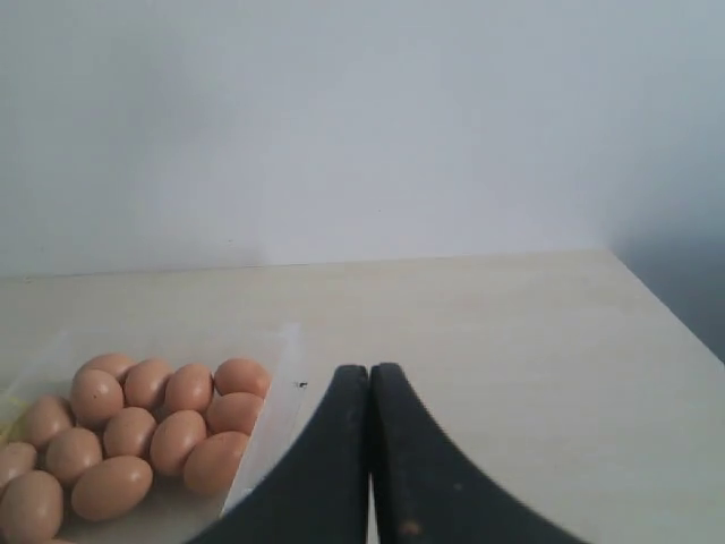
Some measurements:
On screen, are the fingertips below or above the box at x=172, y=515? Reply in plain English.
In the shot, the fingertips are above the box at x=172, y=515.
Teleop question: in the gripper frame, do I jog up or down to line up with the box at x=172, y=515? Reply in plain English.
For pointing at the box at x=172, y=515, the required vertical shift in gripper coordinates is down.
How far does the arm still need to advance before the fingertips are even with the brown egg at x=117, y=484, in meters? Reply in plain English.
The along-axis distance from the fingertips to the brown egg at x=117, y=484 works out to 0.237 m.
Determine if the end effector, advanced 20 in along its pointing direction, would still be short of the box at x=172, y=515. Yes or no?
no
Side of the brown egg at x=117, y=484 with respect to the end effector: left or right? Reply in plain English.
To line up with the brown egg at x=117, y=484, the gripper must shift left.
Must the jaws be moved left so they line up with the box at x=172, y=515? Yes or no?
yes
